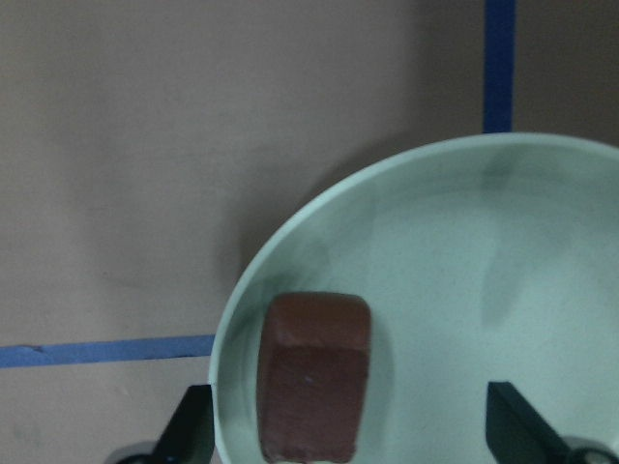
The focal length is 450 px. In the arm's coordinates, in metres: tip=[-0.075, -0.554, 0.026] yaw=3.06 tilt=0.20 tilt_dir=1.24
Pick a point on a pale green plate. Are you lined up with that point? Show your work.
Pale green plate: at (476, 244)
Where the gripper would land: (346, 394)
Error right in the picture ~ 0.049 m
Error up in the picture ~ 0.048 m
Picture right, in the arm's axes = (cos(yaw), sin(yaw)) = (cos(3.06), sin(3.06)) = (-0.997, 0.082)
Picture up, in the arm's axes = (-sin(yaw), cos(yaw)) = (-0.082, -0.997)
Move = error right * picture right + error up * picture up = 0.049 * (-0.997, 0.082) + 0.048 * (-0.082, -0.997) = (-0.053, -0.044) m
New position = tip + move = (-0.075, -0.554) + (-0.053, -0.044) = (-0.128, -0.598) m
Distance to move = sqrt((-0.053)**2 + (-0.044)**2) = 0.069 m
Lined up (within 0.02 m)? 0.069 >= 0.02, so no
